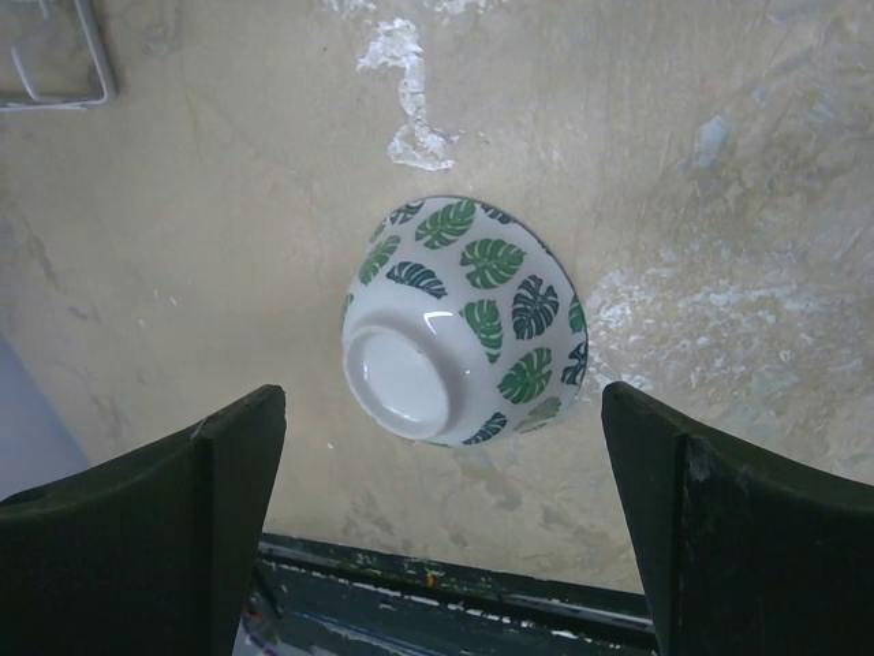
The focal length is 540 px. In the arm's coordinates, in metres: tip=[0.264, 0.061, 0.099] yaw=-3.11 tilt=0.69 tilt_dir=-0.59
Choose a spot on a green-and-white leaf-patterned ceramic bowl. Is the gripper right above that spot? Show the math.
Green-and-white leaf-patterned ceramic bowl: at (466, 340)
Where the gripper would land: (566, 284)
Gap right in the picture ≈ -0.020 m
Gap up in the picture ≈ -0.012 m
Picture right, in the arm's axes = (cos(yaw), sin(yaw)) = (cos(-3.11), sin(-3.11)) = (-1.000, -0.032)
Picture up, in the arm's axes = (-sin(yaw), cos(yaw)) = (0.032, -1.000)
Move = gap right × picture right + gap up × picture up = -0.020 × (-1.000, -0.032) + (-0.012) × (0.032, -1.000) = (0.020, 0.013) m
New position = tip + move = (0.264, 0.061) + (0.020, 0.013) = (0.284, 0.074) m
Length of the move = √(0.020² + 0.013²) = 0.024 m
Lined up (within 0.02 m)? 0.024 ≥ 0.02, so no
